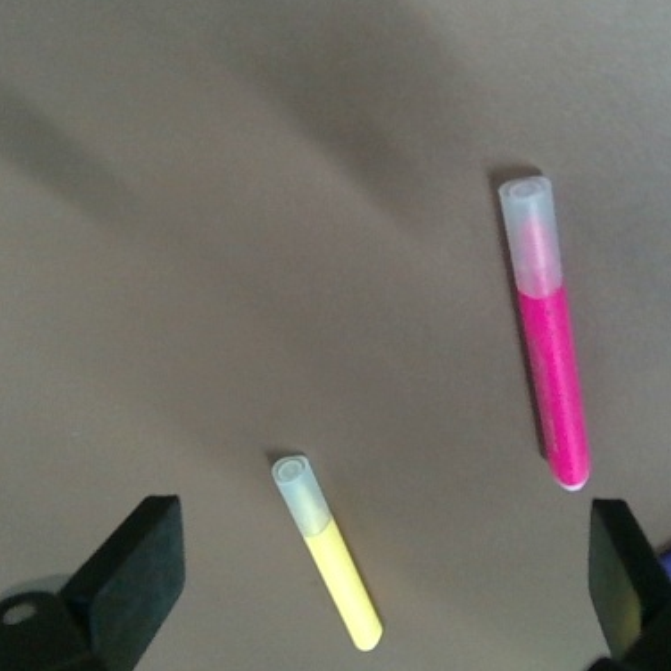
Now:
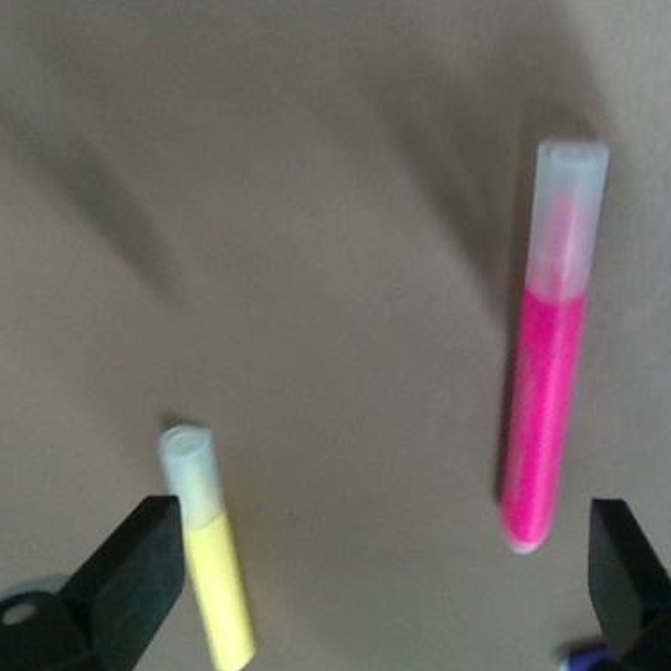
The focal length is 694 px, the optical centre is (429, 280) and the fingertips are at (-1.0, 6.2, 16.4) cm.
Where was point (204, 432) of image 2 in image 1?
[303, 458]
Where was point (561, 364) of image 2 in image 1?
[560, 342]
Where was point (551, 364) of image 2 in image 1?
[552, 343]
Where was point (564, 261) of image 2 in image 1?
[540, 266]
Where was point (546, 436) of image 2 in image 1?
[565, 398]
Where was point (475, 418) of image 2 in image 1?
[509, 396]
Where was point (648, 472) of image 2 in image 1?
[655, 405]
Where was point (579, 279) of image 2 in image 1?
[555, 275]
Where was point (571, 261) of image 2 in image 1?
[545, 265]
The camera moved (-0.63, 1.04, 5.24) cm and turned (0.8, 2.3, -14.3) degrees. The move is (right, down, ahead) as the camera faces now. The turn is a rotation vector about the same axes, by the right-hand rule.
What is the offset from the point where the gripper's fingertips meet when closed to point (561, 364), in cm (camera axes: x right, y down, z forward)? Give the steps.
In image 1: (560, 342)
Lens distortion: small
With the camera's turn undone = (560, 342) rotated by (-0.8, -2.3, 14.3) degrees = (511, 378)
Disparity in x = 511 − 561 = -50 px
Pixels from centre = 511 − 429 = 82 px
Depth = (focal length × move right − pixels from centre × move ahead) / disparity = (694 × (-0.63) − 82 × 5.24) / (-50) = (-437.22 − 429.68) / (-50) = -866.9 / (-50) = 17.3 cm
Right of the camera = (x − centre x) × depth / focal length = (561 − 429) × 17.3 / 694 = 3.3 cm
Down from the camera = (y − centre y) × depth / focal length = (364 − 280) × 17.3 / 694 = 2.1 cm
From the fingertips = (right, down, depth) − fingertips = (3.3, 2.1, 17.3) − (-1.0, 6.2, 16.4) = (4.3, -4.1, 0.9) cm
Is that point where the fingertips would close? no
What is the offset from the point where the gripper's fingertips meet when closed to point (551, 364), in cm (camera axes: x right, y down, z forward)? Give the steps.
In image 1: (552, 343)
Lens distortion: small
With the camera's turn undone = (552, 343) rotated by (-0.8, -2.3, 14.3) degrees = (503, 377)
Disparity in x = 503 − 551 = -48 px
Pixels from centre = 503 − 429 = 74 px
Depth = (focal length × move right − pixels from centre × move ahead) / disparity = (694 × (-0.63) − 74 × 5.24) / (-48) = (-437.22 − 387.76) / (-48) = -824.98 / (-48) = 17.2 cm
Right of the camera = (x − centre x) × depth / focal length = (551 − 429) × 17.2 / 694 = 3.0 cm
Down from the camera = (y − centre y) × depth / focal length = (364 − 280) × 17.2 / 694 = 2.1 cm
From the fingertips = (right, down, depth) − fingertips = (3.0, 2.1, 17.2) − (-1.0, 6.2, 16.4) = (4.0, -4.1, 0.8) cm
Is that point where the fingertips would close? no
